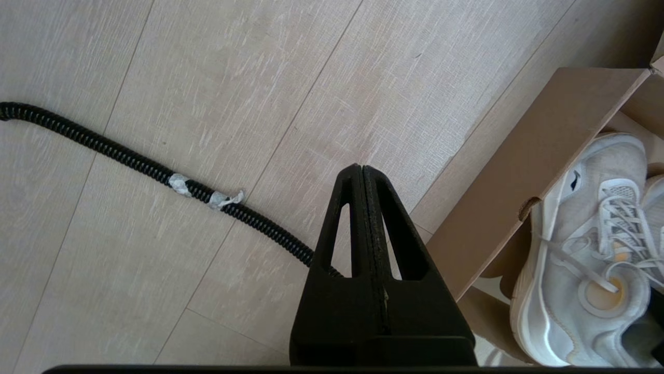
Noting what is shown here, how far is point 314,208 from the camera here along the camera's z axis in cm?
37.8

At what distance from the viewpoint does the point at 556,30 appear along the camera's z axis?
30.9 centimetres

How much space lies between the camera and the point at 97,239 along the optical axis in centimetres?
38.3

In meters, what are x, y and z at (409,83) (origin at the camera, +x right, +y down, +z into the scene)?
(0.077, -0.104, 0.328)

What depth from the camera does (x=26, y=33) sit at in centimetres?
30.0

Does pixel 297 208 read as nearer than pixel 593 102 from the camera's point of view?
No

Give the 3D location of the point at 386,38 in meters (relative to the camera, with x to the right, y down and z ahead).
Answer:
(0.052, -0.141, 0.310)

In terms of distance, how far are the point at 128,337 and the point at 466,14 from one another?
1.781ft

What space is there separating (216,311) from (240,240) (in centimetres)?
11.4

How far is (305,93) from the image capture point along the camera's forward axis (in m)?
0.33

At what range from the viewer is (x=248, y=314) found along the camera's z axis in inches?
16.98

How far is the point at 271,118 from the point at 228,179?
0.08 meters

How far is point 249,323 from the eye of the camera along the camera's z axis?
0.44 meters

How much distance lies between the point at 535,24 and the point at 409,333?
345mm

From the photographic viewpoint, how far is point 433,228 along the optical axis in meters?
0.39
